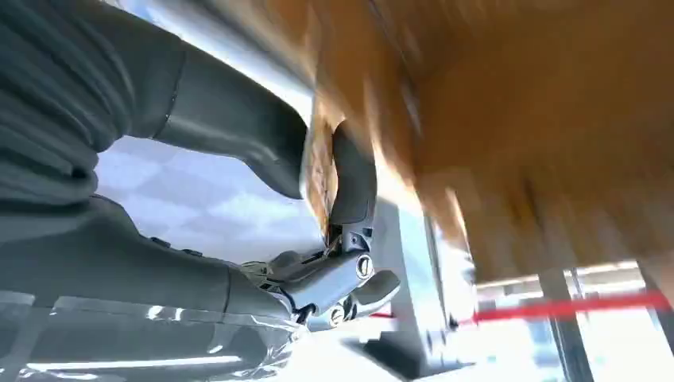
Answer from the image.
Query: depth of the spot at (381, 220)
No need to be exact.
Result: roughly 131 cm
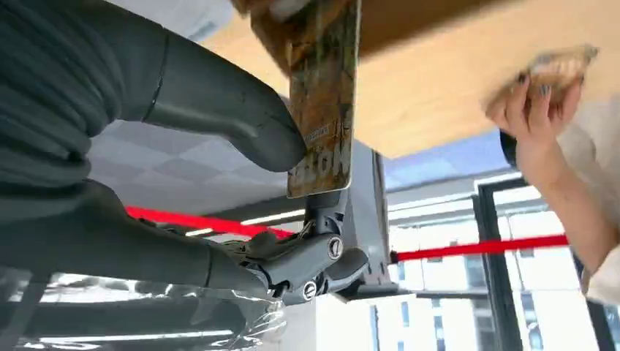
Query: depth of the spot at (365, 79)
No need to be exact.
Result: roughly 37 cm
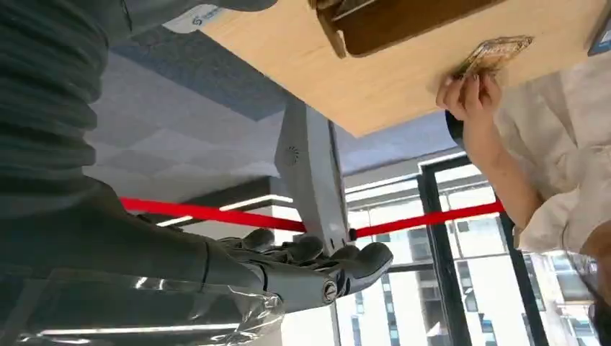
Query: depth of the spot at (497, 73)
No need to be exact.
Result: roughly 48 cm
